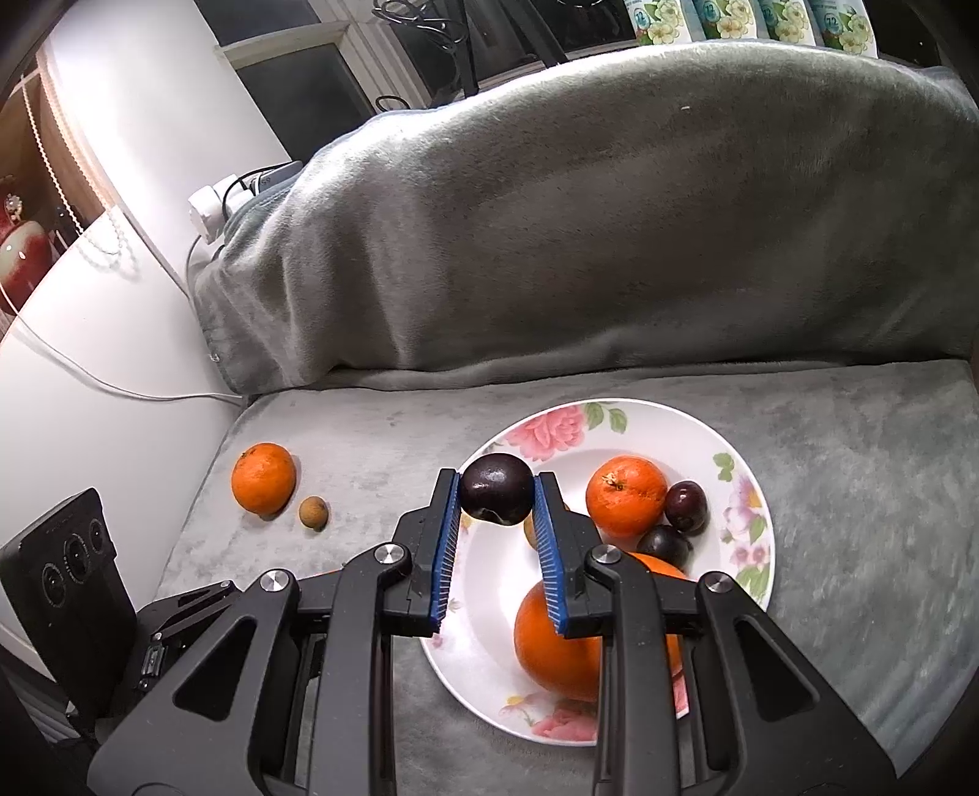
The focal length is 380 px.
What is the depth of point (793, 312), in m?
0.171
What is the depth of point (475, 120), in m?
0.158
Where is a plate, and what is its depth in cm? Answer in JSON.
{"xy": [744, 555], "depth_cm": 12.8}
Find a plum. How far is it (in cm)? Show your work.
Location: (496, 496)
Edges: (496, 453), (496, 523)
Span in pixels = 523 - 453 = 70 px
True span ~ 2.3 cm
Distance from the camera = focal length * true span / span in pixels = 380 * 2.3 / 70 = 12.5 cm
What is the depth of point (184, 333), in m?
0.410
